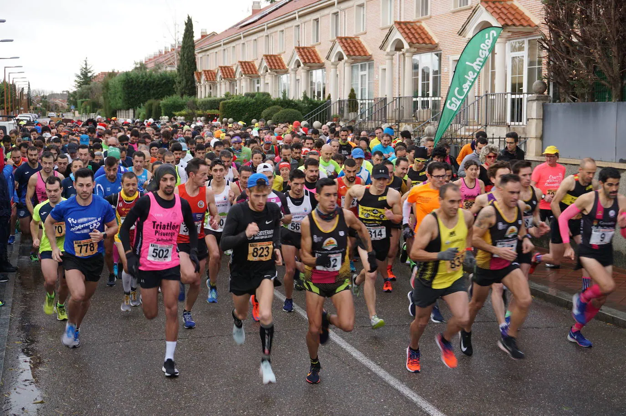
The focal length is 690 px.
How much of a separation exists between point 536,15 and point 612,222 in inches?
610

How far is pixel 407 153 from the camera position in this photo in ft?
45.0

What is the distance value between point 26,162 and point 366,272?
808 cm

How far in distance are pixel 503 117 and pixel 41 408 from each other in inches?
712

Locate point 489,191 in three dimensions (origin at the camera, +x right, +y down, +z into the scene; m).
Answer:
(2.92, -0.28, 11.50)

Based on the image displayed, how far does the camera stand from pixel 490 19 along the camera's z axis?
21438 mm

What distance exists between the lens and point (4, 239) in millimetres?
11023

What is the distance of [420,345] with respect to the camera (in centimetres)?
739

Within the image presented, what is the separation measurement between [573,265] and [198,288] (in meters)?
6.53

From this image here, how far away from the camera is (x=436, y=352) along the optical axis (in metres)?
7.19

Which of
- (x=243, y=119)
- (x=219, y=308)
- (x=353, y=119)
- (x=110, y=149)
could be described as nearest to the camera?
(x=219, y=308)

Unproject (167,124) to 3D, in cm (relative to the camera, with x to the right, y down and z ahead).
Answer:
(-662, -379, 3166)

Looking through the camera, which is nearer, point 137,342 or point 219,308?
point 137,342

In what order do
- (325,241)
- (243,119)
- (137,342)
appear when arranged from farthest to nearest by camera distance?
(243,119) → (137,342) → (325,241)

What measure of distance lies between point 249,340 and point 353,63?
2894 cm

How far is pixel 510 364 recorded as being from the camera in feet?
22.3

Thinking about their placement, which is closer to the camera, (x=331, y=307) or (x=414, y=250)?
(x=414, y=250)

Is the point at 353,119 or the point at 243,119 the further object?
the point at 243,119

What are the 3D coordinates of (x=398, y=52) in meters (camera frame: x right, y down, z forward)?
(3.65, -6.65, 29.66)

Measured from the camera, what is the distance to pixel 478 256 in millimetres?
7055

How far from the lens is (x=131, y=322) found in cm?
837

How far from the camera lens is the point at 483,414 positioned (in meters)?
5.54

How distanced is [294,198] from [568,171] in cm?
694
